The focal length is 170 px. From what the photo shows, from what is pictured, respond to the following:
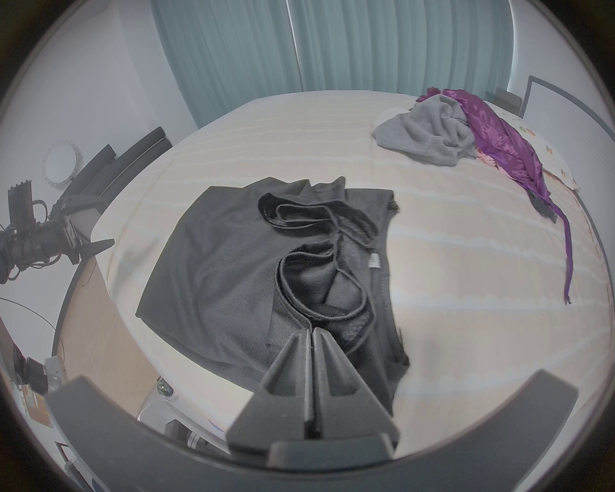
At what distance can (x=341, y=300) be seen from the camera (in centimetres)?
12.5

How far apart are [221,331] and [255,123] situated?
67.0cm

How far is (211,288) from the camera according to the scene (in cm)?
15.0

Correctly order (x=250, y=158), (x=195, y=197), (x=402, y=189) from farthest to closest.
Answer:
1. (x=250, y=158)
2. (x=195, y=197)
3. (x=402, y=189)

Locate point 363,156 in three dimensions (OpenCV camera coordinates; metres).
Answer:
(0.102, -0.165, 0.272)

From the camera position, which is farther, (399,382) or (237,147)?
(237,147)

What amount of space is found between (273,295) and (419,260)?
0.148 metres

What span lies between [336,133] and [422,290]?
14.86 inches

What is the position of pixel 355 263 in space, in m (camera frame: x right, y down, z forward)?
(0.041, 0.014, 0.137)

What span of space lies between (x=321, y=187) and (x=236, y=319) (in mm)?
182

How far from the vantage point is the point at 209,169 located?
343mm

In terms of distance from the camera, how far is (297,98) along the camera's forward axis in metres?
0.742

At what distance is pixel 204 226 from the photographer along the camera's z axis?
0.651ft

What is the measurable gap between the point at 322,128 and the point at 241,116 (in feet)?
1.949

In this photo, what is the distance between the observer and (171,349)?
0.428 feet

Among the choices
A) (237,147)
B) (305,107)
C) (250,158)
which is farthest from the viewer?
(305,107)

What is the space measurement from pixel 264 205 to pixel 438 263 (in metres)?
0.192

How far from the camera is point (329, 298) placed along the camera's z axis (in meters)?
0.128

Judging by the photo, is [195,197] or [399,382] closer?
[399,382]

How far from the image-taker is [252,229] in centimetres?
18.1

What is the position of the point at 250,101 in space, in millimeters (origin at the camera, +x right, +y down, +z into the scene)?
(-604, -1537, 1352)

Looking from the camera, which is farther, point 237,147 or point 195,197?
point 237,147

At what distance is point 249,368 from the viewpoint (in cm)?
11.0
